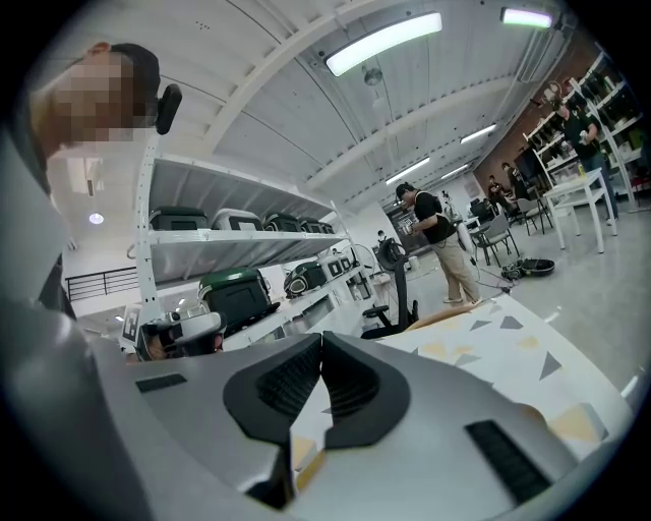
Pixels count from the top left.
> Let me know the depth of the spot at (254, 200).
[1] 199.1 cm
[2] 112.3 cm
2
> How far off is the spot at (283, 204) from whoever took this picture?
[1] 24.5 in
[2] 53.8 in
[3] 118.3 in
2
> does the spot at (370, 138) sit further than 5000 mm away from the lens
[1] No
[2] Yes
1
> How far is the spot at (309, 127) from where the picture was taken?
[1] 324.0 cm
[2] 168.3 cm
2
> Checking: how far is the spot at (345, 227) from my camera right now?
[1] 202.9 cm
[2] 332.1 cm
1
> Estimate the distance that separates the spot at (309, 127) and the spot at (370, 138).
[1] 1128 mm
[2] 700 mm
1
